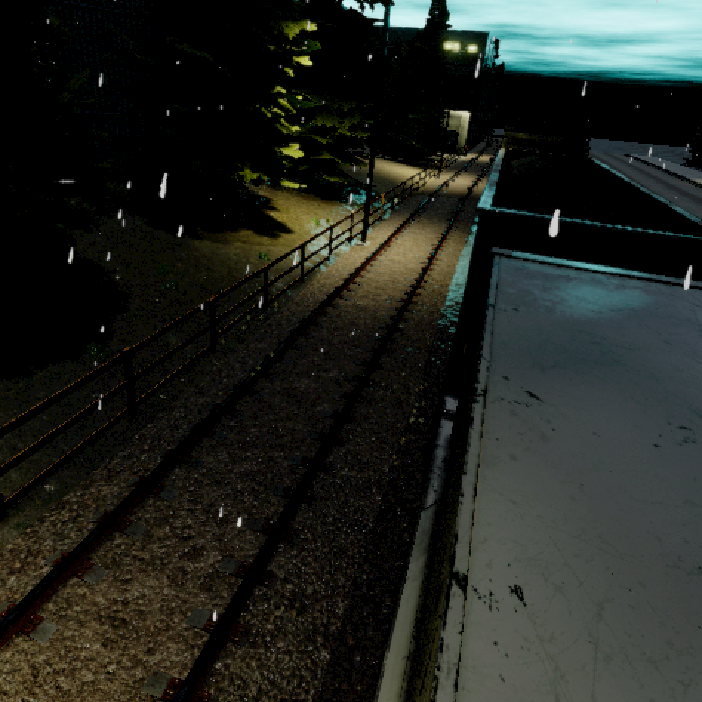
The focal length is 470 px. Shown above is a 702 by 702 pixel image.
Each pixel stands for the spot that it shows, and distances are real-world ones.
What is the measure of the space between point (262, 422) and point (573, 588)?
295 inches

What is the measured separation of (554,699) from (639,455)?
1305 millimetres

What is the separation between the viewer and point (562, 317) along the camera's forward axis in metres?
3.67

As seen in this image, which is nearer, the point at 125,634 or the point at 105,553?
the point at 125,634

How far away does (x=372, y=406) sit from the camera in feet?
31.0

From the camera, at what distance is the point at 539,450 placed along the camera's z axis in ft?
7.35

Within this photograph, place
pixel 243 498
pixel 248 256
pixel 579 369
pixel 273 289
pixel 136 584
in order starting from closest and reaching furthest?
pixel 579 369
pixel 136 584
pixel 243 498
pixel 273 289
pixel 248 256

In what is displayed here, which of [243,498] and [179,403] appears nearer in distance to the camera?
[243,498]

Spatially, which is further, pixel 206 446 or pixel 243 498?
pixel 206 446

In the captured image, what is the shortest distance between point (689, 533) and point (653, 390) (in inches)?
45.1

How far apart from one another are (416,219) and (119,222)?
14571 mm

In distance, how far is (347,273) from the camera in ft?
52.8

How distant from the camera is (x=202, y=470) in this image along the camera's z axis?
7585 millimetres

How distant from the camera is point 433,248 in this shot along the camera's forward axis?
19669 mm

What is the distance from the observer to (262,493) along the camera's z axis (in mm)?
7295

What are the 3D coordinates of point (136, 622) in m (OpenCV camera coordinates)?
(-2.38, 2.98, 5.53)

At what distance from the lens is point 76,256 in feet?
40.8

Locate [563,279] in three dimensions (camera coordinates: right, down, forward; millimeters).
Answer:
(2029, -706, 4511)

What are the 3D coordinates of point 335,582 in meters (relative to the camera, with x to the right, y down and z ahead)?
(-0.20, 2.87, 6.24)

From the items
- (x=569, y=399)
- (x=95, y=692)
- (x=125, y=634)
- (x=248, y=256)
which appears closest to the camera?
(x=569, y=399)

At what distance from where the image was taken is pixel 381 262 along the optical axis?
17450 millimetres

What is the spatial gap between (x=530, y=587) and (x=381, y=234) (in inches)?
803

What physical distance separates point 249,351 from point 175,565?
5.52 meters
